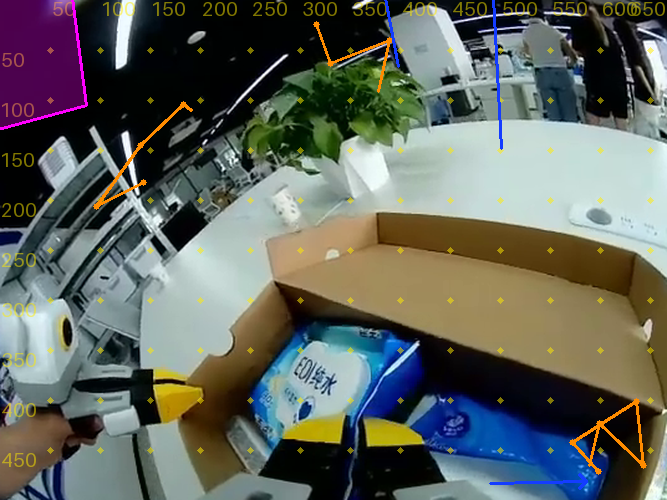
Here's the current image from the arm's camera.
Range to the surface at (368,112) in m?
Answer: 0.434
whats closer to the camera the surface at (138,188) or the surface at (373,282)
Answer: surface at (373,282)
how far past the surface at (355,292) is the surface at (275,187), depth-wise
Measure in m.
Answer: 0.965
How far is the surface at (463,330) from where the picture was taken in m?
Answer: 0.114
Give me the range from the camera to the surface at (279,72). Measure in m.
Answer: 4.793
